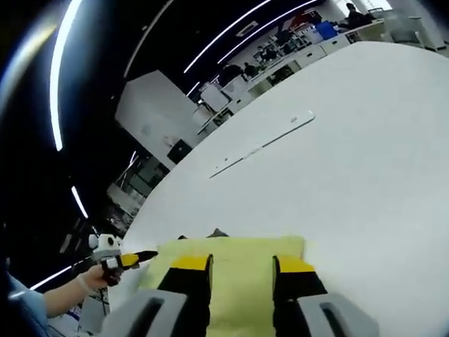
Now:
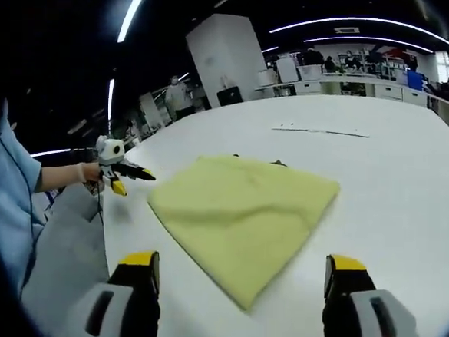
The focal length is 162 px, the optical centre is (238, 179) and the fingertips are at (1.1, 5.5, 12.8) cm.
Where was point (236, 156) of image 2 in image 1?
[183, 239]
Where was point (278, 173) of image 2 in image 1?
[223, 248]
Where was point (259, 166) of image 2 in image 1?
[202, 245]
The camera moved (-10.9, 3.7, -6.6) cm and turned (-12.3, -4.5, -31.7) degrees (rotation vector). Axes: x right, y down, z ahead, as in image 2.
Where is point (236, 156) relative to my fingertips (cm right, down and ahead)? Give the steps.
In image 1: (183, 239)
Lens distortion: too large to triangulate
Depth ≈ 37.4 cm
Right of the camera = (x - centre x) × depth / focal length = (236 - 238) × 37.4 / 162 = -0.5 cm
Down from the camera = (y - centre y) × depth / focal length = (156 - 179) × 37.4 / 162 = -5.3 cm
Offset = (right, down, depth) - fingertips = (-0.5, -5.3, 37.4) - (1.1, 5.5, 12.8) = (-1.6, -10.8, 24.6) cm
Would the fingertips close on that exact spot? no
